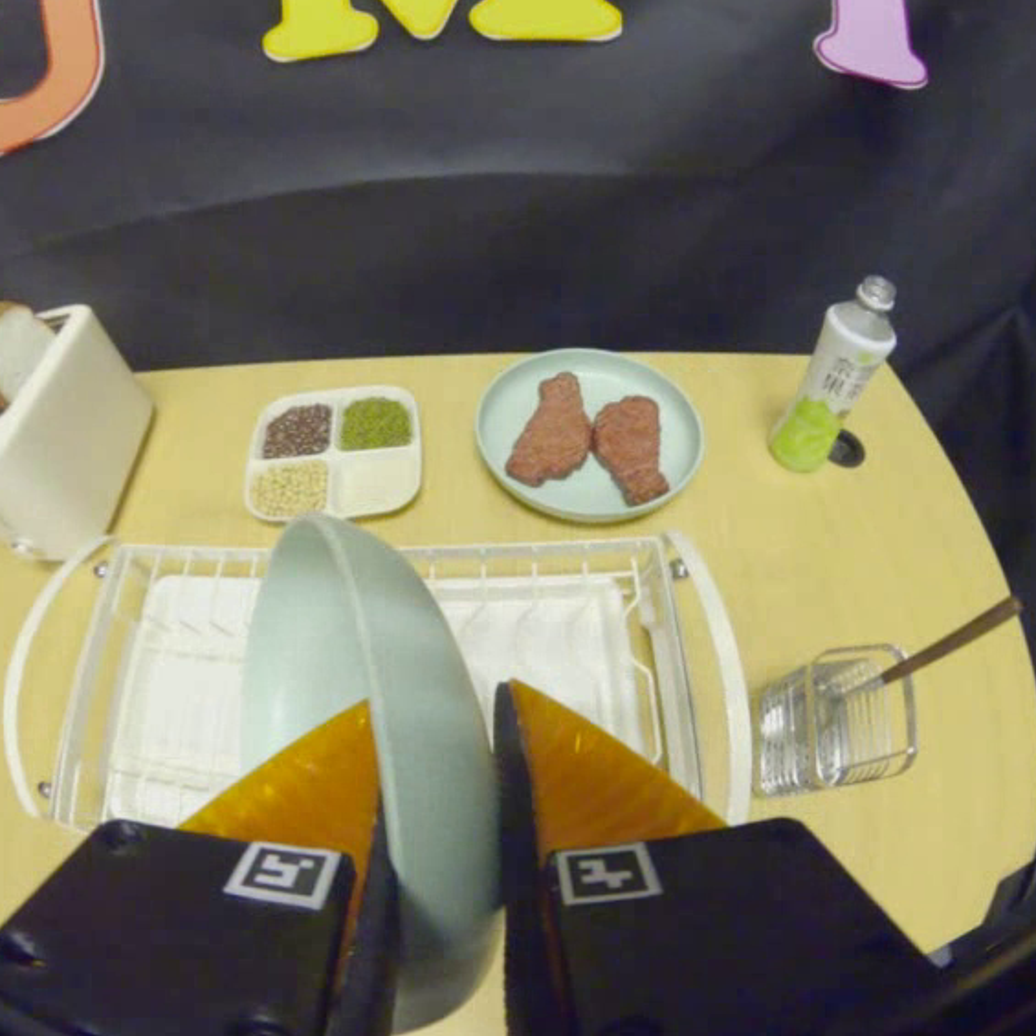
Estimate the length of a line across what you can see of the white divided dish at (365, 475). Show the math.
Real span ≈ 17.1 cm
Opposite edges: (248, 458), (422, 448)
Span in pixels = √((422 - 248)² + (458 - 448)²) = 174 px
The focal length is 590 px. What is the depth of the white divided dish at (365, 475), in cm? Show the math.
Distance = focal length · real span / span in pixels = 590 · 17.1 / 174 = 58.0 cm
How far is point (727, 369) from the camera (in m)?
0.626
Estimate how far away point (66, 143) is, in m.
0.465
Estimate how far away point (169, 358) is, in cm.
76.7
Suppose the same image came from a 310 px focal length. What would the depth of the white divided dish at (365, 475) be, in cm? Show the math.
Distance = focal length · real span / span in pixels = 310 · 17.1 / 174 = 30.5 cm
